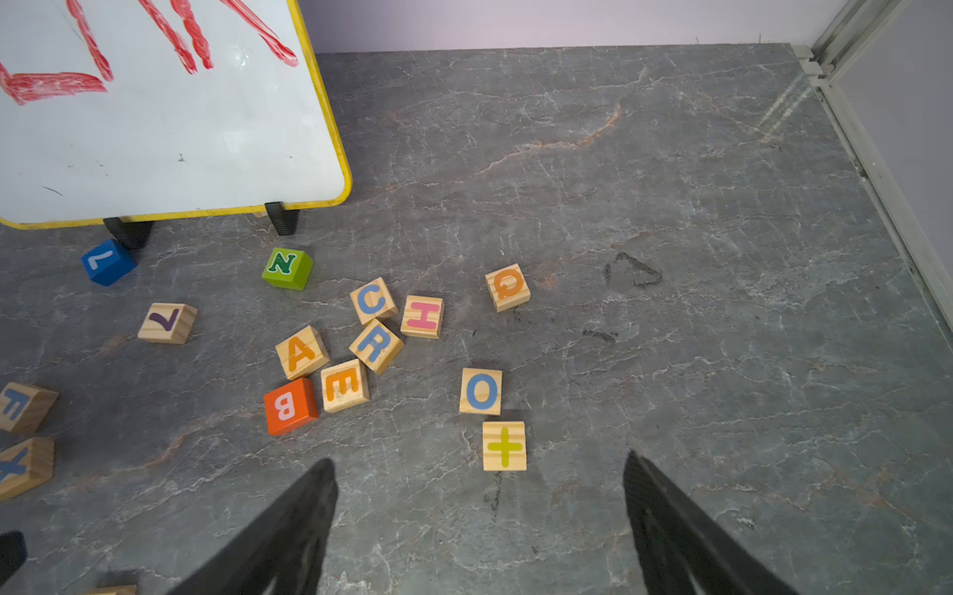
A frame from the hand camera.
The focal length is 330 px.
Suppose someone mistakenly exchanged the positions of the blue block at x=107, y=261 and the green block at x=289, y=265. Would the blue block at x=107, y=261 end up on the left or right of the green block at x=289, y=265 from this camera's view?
right
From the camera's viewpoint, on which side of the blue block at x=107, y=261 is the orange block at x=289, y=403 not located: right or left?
left
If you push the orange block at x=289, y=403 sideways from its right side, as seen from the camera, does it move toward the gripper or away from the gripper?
away from the gripper
